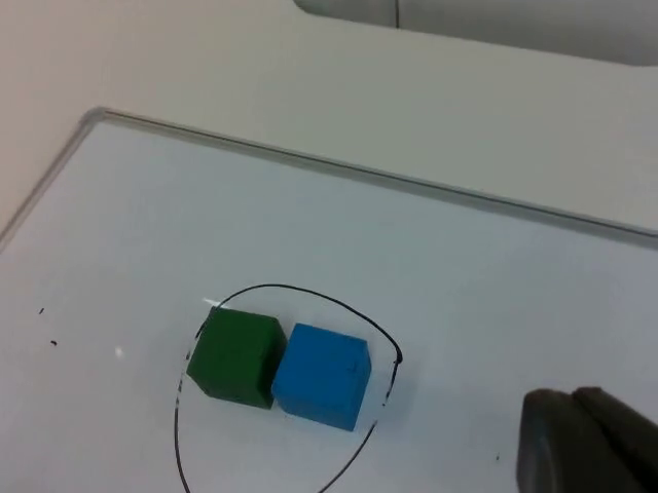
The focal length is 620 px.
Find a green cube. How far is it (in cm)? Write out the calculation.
Position in the image: (241, 346)
Endpoints: (226, 399), (247, 312)
Span in the image = √((247 - 226)² + (399 - 312)²) = 89 px
Real span ≈ 6.1 cm
Depth = focal length × real span / span in the image = 620 × 6.1 / 89 = 42.5 cm
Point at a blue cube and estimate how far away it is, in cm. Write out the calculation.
Position in the image: (323, 374)
Endpoints: (309, 418), (334, 332)
Span in the image = √((334 - 309)² + (418 - 332)²) = 90 px
Real span ≈ 6.0 cm
Depth = focal length × real span / span in the image = 620 × 6.0 / 90 = 41.3 cm
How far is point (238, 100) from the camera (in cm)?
61.2
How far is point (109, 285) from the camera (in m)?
0.52
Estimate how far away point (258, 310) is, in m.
0.48
